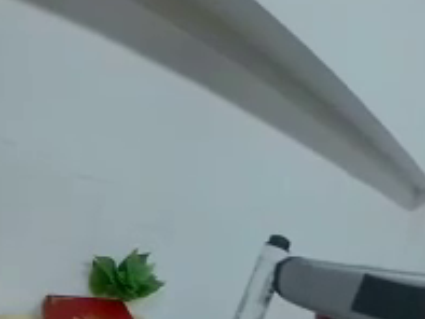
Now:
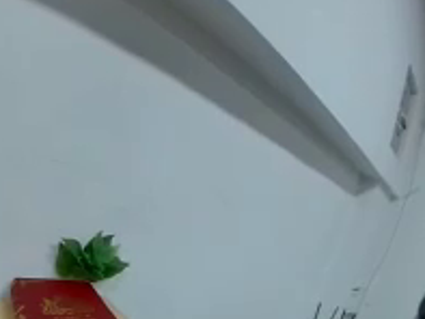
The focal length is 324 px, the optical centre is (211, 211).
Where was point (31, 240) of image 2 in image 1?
[63, 259]
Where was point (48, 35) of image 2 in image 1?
[77, 51]
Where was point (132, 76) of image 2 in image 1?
[166, 90]
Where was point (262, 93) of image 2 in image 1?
[305, 104]
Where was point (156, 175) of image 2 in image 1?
[194, 192]
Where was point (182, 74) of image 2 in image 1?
[219, 86]
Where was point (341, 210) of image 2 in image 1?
[395, 225]
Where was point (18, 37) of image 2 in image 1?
[47, 54]
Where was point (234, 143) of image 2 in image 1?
[276, 157]
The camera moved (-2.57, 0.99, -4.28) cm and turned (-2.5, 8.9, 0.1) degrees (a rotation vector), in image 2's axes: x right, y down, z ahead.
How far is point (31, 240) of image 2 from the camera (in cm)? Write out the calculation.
Same point in image 1: (63, 259)
Lens distortion: too large to triangulate
Depth by eye ≈ 64.4 cm
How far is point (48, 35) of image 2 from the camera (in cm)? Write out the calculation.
Same point in image 1: (77, 51)
Lens distortion: too large to triangulate
Depth by eye ≈ 54.4 cm
